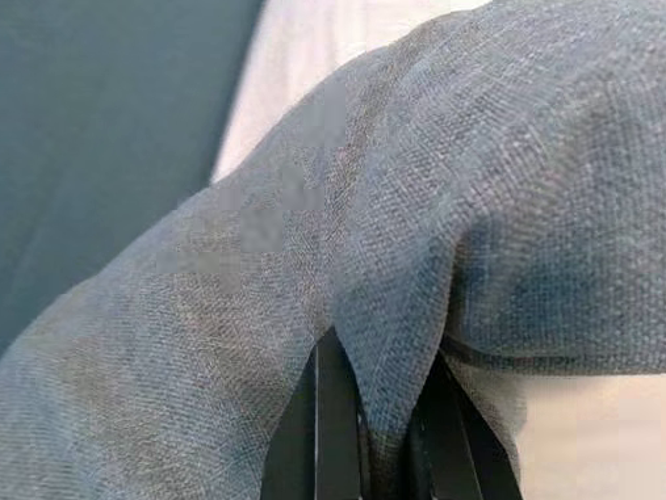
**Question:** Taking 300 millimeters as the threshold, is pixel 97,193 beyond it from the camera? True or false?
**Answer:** True.

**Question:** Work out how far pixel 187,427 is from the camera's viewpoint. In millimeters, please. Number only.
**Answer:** 104

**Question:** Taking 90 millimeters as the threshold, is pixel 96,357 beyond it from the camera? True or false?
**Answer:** True.

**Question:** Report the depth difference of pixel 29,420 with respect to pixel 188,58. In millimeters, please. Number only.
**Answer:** -340

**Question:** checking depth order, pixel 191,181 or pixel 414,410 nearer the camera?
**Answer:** pixel 414,410

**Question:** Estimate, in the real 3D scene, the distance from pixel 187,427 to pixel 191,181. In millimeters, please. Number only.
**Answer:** 361

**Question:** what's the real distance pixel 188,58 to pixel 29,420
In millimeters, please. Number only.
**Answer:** 401

